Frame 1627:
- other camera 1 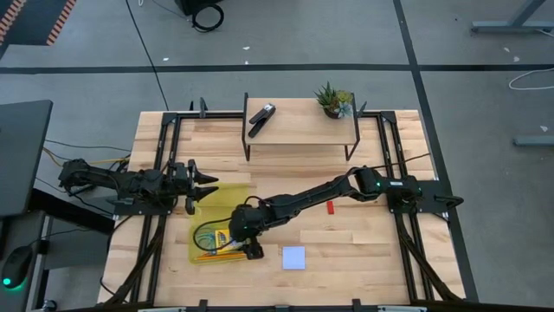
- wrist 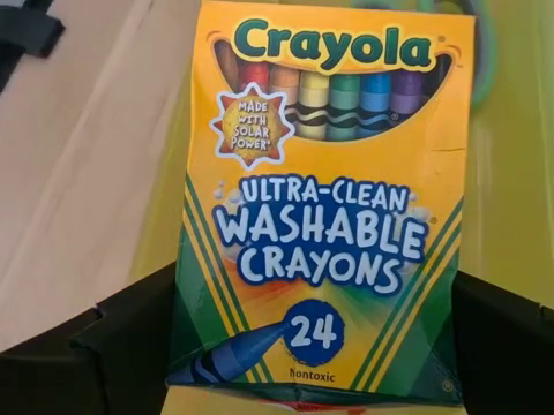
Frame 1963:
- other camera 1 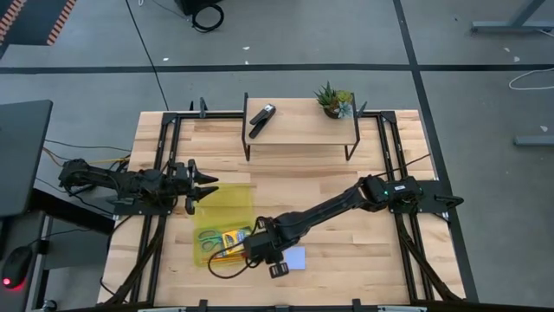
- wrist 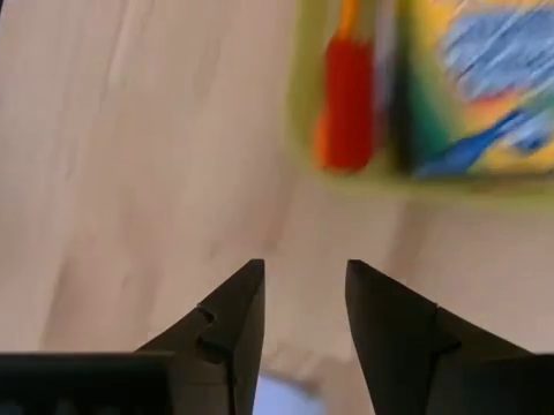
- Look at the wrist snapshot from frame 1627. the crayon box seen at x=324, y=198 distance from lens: 0.092 meters.
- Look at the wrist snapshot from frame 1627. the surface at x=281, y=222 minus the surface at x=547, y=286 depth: -0.044 meters.
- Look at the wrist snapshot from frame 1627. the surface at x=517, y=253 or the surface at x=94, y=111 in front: The surface at x=517, y=253.
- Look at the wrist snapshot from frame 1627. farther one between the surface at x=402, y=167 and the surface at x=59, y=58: The surface at x=59, y=58.
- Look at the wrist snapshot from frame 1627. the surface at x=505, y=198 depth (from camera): 0.147 meters.
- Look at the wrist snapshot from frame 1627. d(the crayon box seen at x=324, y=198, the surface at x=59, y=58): 0.193 meters.
